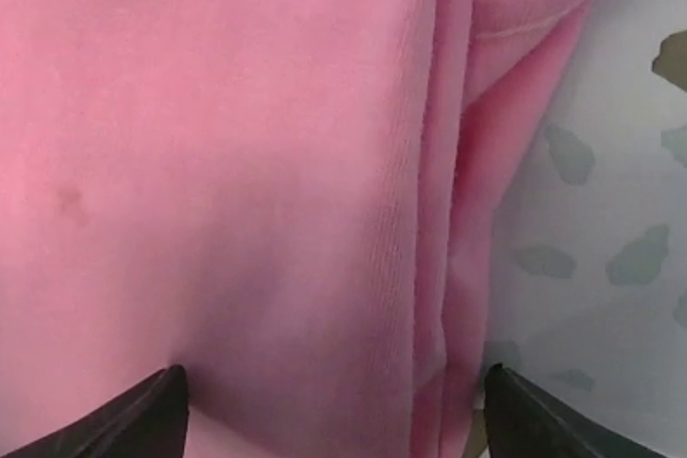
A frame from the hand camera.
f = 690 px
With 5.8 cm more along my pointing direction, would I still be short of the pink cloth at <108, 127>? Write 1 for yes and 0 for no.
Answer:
0
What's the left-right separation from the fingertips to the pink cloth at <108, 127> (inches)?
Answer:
Laterally, the pink cloth at <108, 127> lies away from the gripper tips by 1.7 in left.
